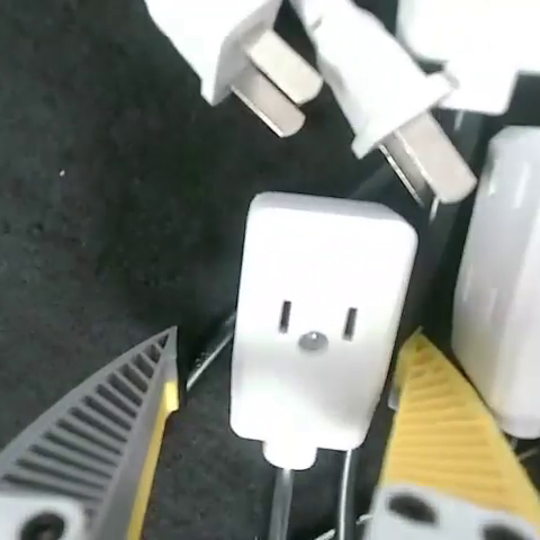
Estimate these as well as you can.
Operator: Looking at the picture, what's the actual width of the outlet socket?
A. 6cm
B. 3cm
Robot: B.
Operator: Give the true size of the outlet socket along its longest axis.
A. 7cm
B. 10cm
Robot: A.
